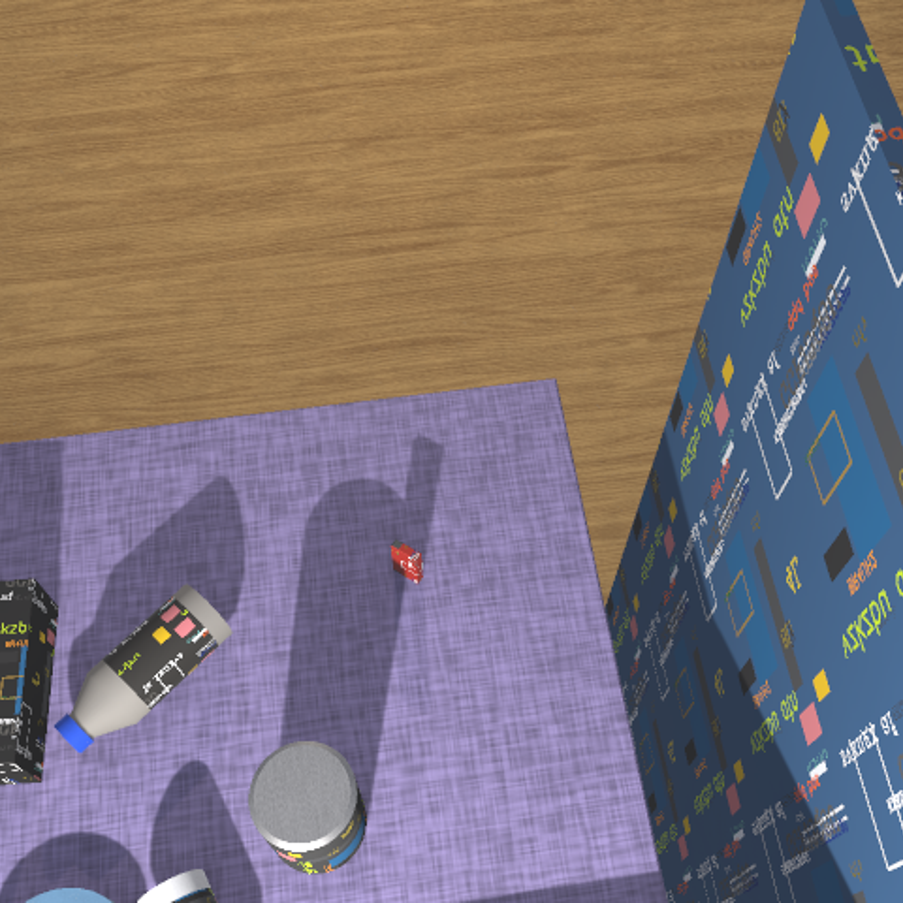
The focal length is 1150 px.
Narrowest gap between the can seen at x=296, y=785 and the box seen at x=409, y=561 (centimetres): 17.2
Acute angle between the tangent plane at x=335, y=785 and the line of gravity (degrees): 90
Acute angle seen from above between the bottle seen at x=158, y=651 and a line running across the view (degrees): 47
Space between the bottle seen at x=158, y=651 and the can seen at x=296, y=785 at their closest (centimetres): 11.6
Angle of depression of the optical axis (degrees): 62
